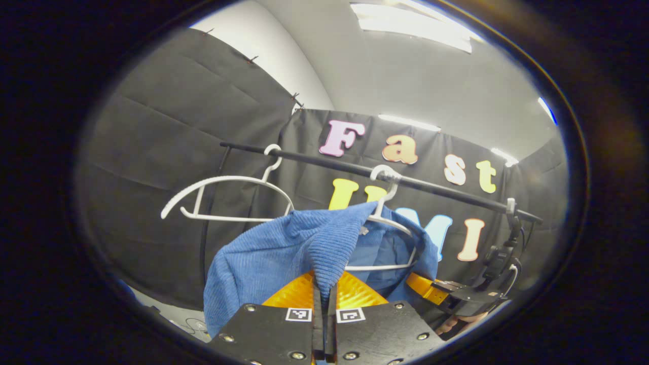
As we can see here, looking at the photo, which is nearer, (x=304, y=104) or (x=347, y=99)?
(x=304, y=104)

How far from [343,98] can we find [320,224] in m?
3.052

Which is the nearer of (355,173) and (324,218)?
(324,218)

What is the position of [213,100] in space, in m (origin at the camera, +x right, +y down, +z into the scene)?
(-0.675, -0.589, 0.686)

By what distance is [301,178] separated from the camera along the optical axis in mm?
1092

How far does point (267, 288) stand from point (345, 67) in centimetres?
271.3

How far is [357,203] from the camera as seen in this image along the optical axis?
0.970m

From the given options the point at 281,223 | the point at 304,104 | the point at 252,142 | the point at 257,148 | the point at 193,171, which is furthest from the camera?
the point at 304,104

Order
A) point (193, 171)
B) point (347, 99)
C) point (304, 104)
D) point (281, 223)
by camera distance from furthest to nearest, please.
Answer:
point (347, 99) > point (304, 104) > point (193, 171) > point (281, 223)

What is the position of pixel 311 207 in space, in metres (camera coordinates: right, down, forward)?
(-0.079, 0.161, 1.020)

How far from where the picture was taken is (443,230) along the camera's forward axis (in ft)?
2.111

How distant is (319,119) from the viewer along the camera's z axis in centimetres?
121.9

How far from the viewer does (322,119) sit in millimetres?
1214

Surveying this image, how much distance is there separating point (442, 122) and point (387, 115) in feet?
3.495

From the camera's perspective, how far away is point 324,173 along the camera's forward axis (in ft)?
3.521

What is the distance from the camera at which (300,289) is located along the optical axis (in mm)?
93

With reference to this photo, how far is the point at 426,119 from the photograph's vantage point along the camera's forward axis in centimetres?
219.6

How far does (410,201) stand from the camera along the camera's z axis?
0.840 metres

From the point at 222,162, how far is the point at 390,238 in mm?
512

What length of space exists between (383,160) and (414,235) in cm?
82.9

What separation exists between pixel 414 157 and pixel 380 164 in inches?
9.50

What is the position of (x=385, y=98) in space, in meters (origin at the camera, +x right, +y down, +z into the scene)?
(1.020, -1.640, 2.177)

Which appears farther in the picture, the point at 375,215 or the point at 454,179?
the point at 454,179
